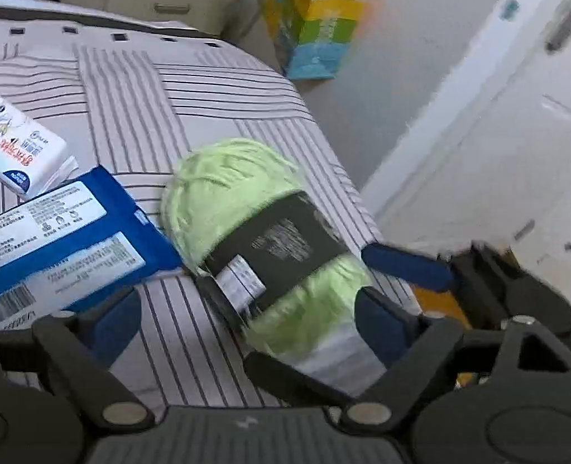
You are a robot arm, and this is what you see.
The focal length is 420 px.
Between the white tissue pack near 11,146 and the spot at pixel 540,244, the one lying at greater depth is the spot at pixel 540,244.
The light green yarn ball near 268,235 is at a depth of 198 millimeters.
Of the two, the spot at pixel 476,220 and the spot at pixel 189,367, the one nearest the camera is the spot at pixel 189,367.
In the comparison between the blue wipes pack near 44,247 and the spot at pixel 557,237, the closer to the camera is the blue wipes pack near 44,247.
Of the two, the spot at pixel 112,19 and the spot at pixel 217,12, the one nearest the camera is the spot at pixel 112,19.
